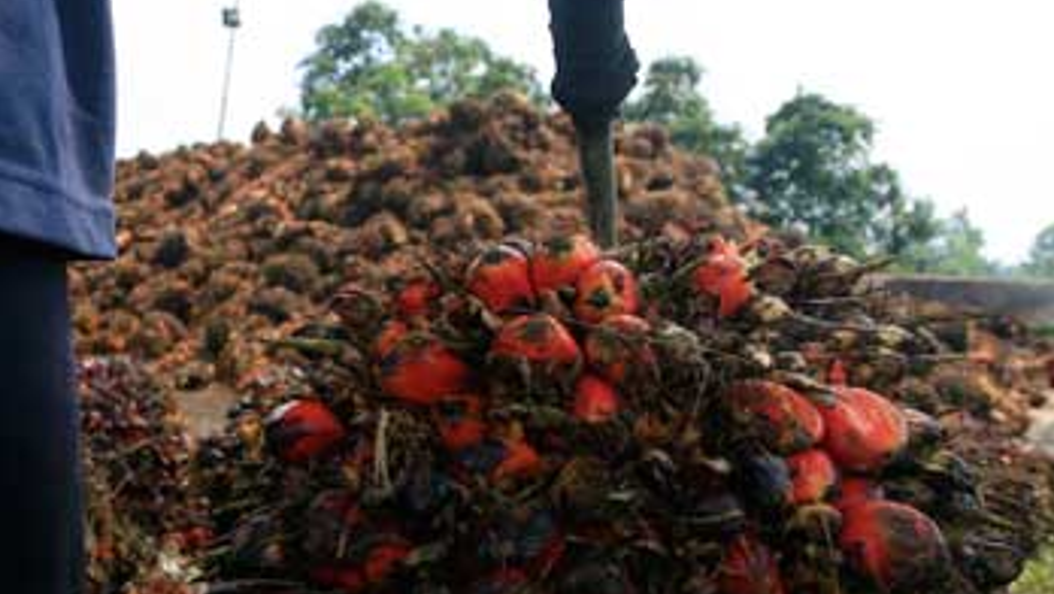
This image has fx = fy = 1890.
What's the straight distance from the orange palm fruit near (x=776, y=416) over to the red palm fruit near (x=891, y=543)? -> 5.9 cm
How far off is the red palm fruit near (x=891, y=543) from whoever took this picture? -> 65.7 cm.
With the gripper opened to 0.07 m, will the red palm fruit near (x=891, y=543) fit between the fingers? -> yes
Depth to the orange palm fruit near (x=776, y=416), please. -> The orange palm fruit near (x=776, y=416) sits about 66.7 cm away.
